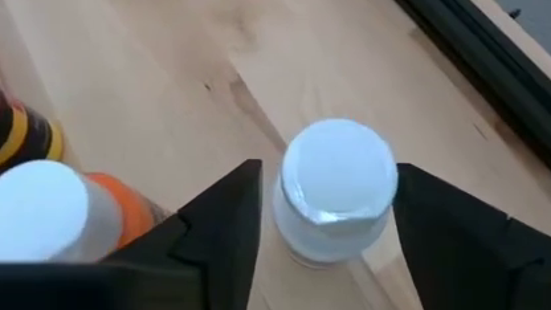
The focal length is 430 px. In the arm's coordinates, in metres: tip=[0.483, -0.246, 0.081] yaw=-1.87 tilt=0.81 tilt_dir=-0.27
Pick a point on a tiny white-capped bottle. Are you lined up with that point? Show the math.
Tiny white-capped bottle: pixel (338, 183)
Where the gripper would land, going straight down: (331, 179)
Gap right in the image ≈ 0.001 m
Gap up in the image ≈ -0.004 m
Image right, in the arm's axes = (cos(yaw), sin(yaw)) = (cos(-1.87), sin(-1.87)) = (-0.295, -0.956)
Image up, in the arm's axes = (-sin(yaw), cos(yaw)) = (0.956, -0.295)
Move = gap right * image right + gap up * image up = 0.001 * (-0.295, -0.956) + (-0.004) * (0.956, -0.295) = (-0.004, 0.000) m
New position = tip + move = (0.483, -0.246) + (-0.004, 0.000) = (0.479, -0.246) m
Distance to move = sqrt((-0.004)^2 + 0.000^2) = 0.004 m
Lined up (within 0.02 m)? 0.004 < 0.02, so yes
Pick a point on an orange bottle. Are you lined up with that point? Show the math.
Orange bottle: pixel (65, 212)
Where the gripper would land, going straight down: (331, 179)
Gap right in the image ≈ -0.062 m
Gap up in the image ≈ -0.011 m
Image right, in the arm's axes = (cos(yaw), sin(yaw)) = (cos(-1.87), sin(-1.87)) = (-0.295, -0.956)
Image up, in the arm's axes = (-sin(yaw), cos(yaw)) = (0.956, -0.295)
Move = gap right * image right + gap up * image up = -0.062 * (-0.295, -0.956) + (-0.011) * (0.956, -0.295) = (0.008, 0.063) m
New position = tip + move = (0.483, -0.246) + (0.008, 0.063) = (0.491, -0.183) m
Distance to move = sqrt(0.008^2 + 0.063^2) = 0.064 m
Lined up (within 0.02 m)? 0.064 >= 0.02, so no
